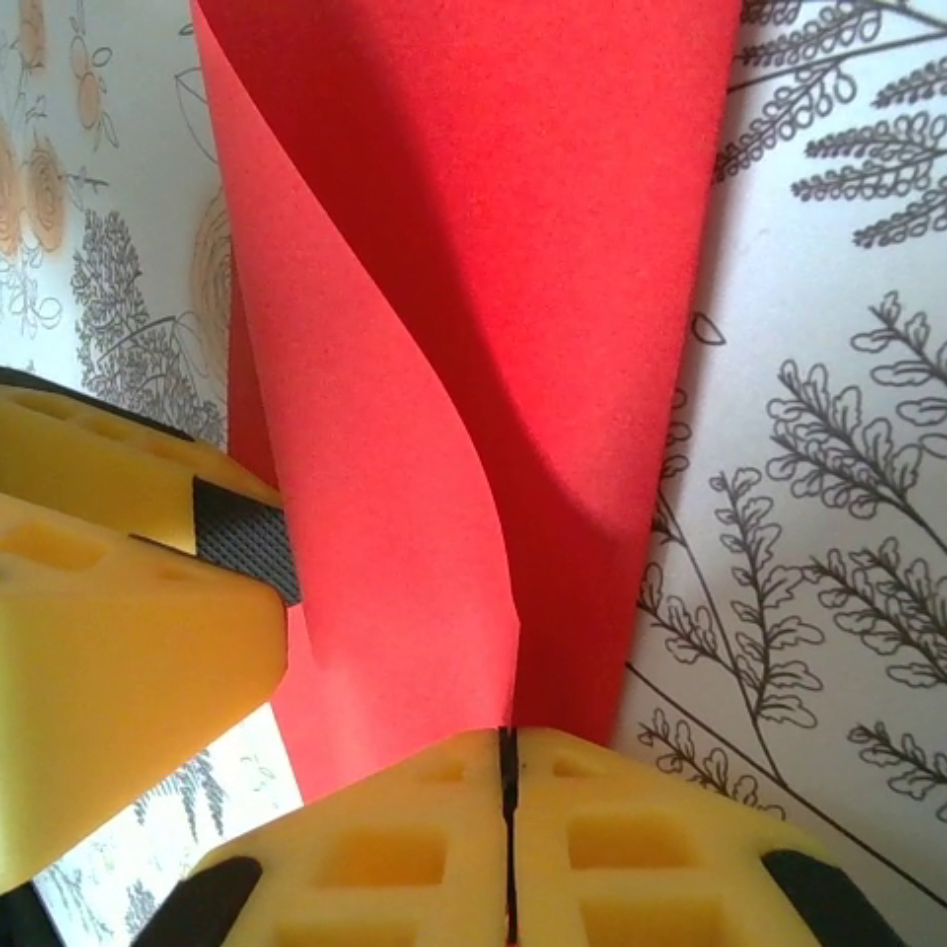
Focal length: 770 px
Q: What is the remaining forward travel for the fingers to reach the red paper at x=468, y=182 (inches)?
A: 1.0 in
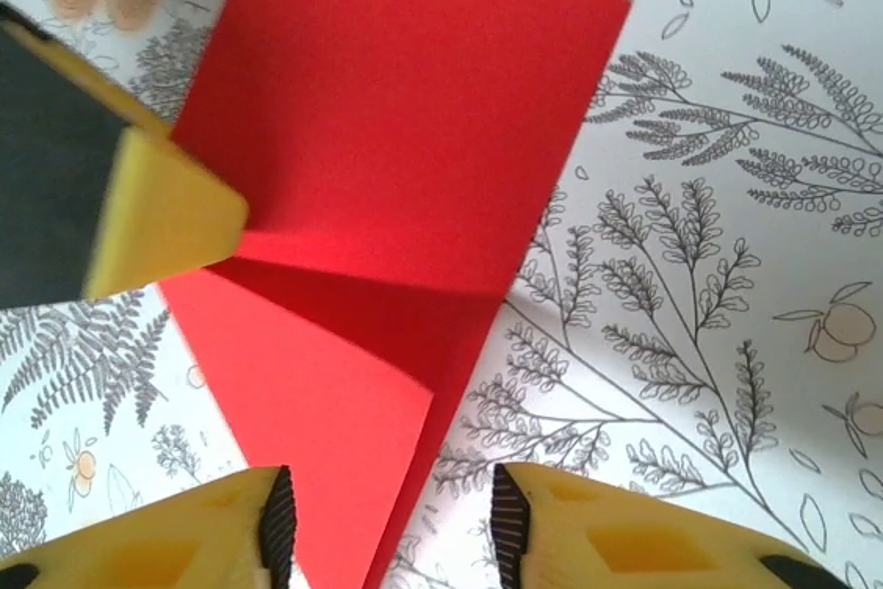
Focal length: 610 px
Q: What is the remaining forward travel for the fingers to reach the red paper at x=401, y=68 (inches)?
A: 3.9 in
